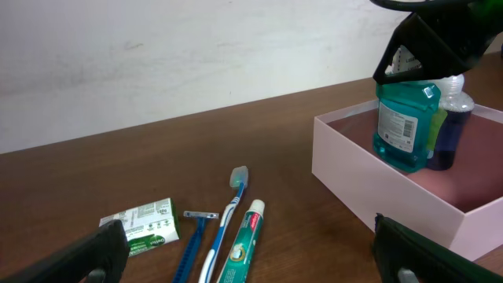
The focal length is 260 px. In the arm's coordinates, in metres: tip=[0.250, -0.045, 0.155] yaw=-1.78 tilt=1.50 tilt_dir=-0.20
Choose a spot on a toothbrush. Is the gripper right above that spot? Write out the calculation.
Toothbrush: at (240, 172)
Where the gripper would land: below the picture
Error right in the picture ≈ -0.031 m
Error up in the picture ≈ 0.239 m
Picture right, in the arm's axes = (cos(yaw), sin(yaw)) = (cos(-1.78), sin(-1.78)) = (-0.208, -0.978)
Picture up, in the arm's axes = (-sin(yaw), cos(yaw)) = (0.978, -0.208)
Move = error right × picture right + error up × picture up = -0.031 × (-0.208, -0.978) + 0.239 × (0.978, -0.208) = (0.240, -0.019) m
Target = tip + move = (0.250, -0.045) + (0.240, -0.019) = (0.490, -0.064) m
Distance to move = √(0.240² + (-0.019)²) = 0.241 m
Lined up (within 0.02 m)? 0.241 ≥ 0.02, so no
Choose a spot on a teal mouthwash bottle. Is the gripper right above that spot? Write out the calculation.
Teal mouthwash bottle: at (409, 98)
Where the gripper would land: below the picture
Error right in the picture ≈ 0.188 m
Error up in the picture ≈ 0.226 m
Picture right, in the arm's axes = (cos(yaw), sin(yaw)) = (cos(-1.78), sin(-1.78)) = (-0.208, -0.978)
Picture up, in the arm's axes = (-sin(yaw), cos(yaw)) = (0.978, -0.208)
Move = error right × picture right + error up × picture up = 0.188 × (-0.208, -0.978) + 0.226 × (0.978, -0.208) = (0.182, -0.231) m
Target = tip + move = (0.250, -0.045) + (0.182, -0.231) = (0.432, -0.276) m
Distance to move = √(0.182² + (-0.231)²) = 0.294 m
Lined up (within 0.02 m)? 0.294 ≥ 0.02, so no
